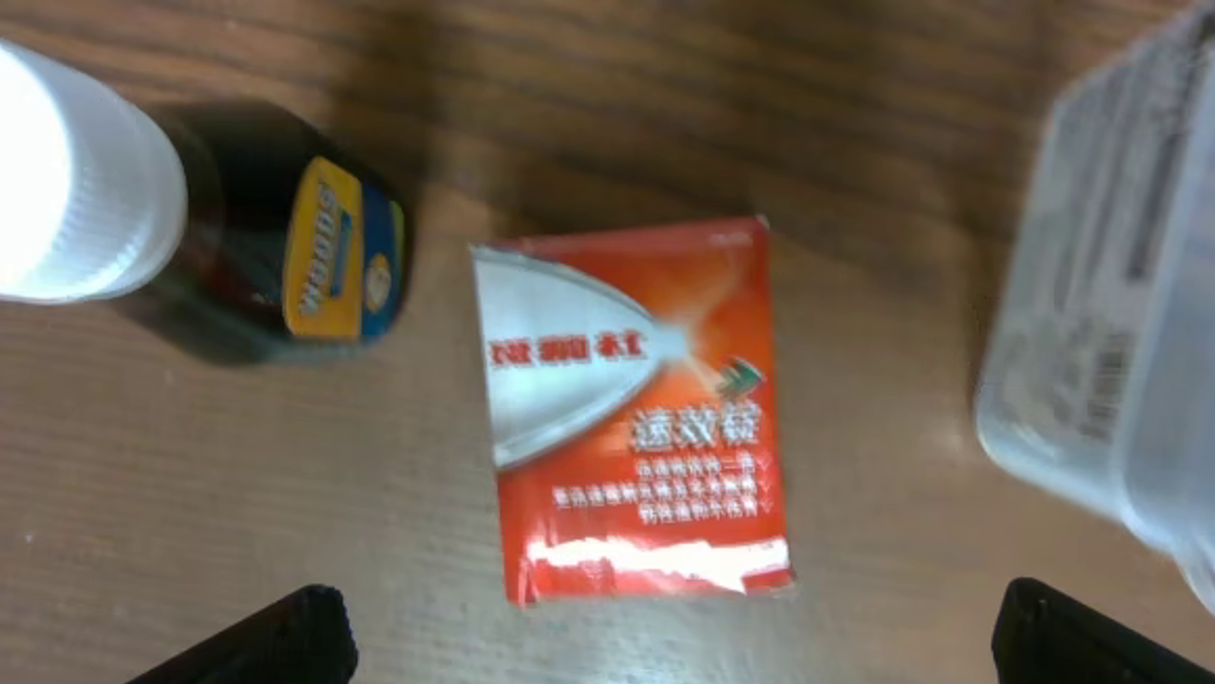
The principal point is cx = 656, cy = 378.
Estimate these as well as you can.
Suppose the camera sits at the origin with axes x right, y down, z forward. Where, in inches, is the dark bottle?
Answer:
(-2.7, -0.9, 4.2)
